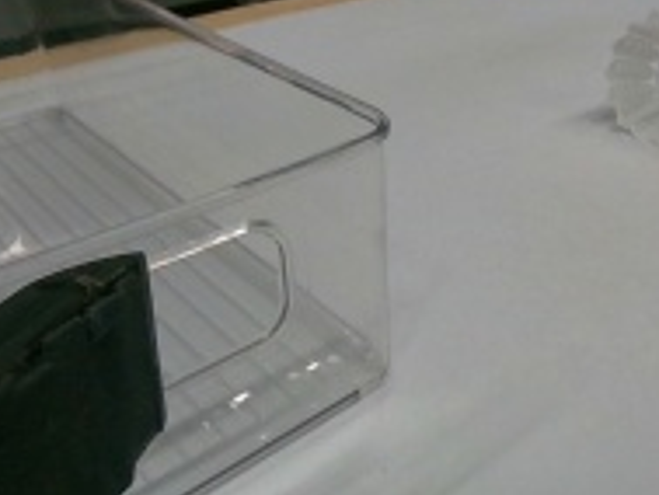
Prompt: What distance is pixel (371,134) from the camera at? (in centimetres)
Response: ~16.8 cm

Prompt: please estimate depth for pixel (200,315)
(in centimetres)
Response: ~24.4 cm

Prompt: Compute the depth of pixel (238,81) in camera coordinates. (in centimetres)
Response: ~22.9 cm

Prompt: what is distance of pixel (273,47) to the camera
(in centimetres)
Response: ~44.8 cm

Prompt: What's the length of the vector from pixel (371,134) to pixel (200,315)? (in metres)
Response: ~0.102 m

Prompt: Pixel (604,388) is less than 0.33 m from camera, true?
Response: yes

